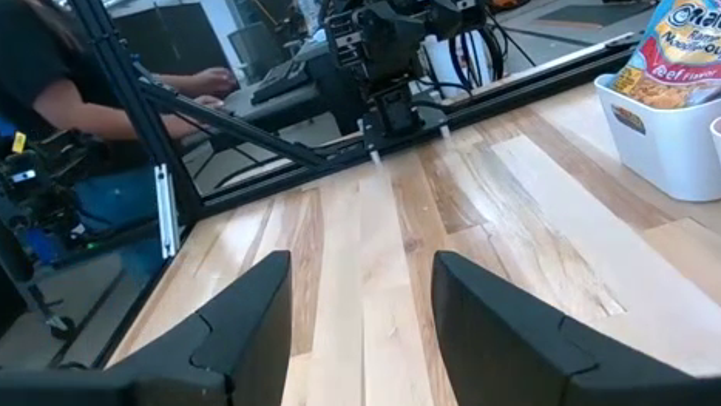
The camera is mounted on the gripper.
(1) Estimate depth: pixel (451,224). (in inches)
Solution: 18.5in
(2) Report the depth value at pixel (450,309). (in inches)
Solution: 3.7in
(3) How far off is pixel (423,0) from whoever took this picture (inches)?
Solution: 21.8in
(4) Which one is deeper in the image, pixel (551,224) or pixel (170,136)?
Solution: pixel (170,136)
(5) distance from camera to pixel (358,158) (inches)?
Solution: 27.5in
